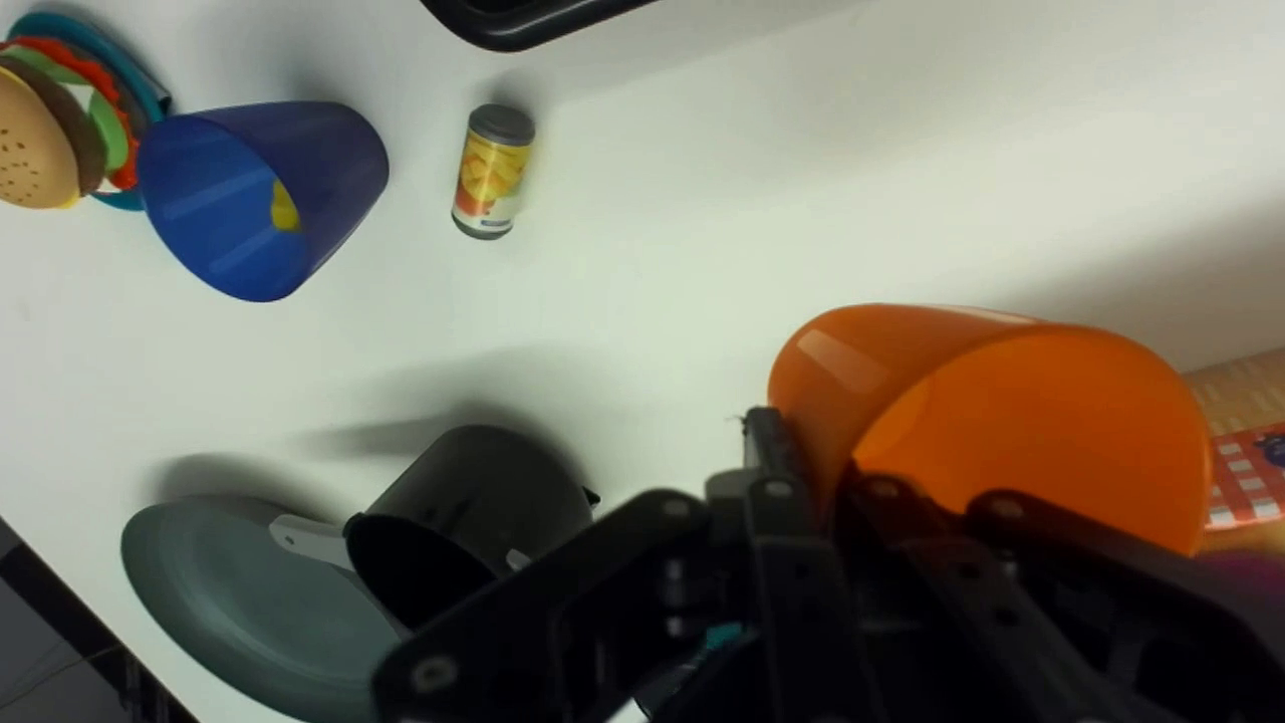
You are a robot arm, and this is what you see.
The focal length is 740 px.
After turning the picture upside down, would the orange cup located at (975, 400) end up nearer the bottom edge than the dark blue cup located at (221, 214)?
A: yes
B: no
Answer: B
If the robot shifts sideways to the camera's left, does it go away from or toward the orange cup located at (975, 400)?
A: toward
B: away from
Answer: B
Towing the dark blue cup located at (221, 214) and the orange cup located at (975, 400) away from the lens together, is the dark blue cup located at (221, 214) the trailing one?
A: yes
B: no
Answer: B
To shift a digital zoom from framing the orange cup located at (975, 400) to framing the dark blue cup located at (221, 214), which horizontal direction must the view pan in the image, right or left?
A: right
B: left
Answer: B
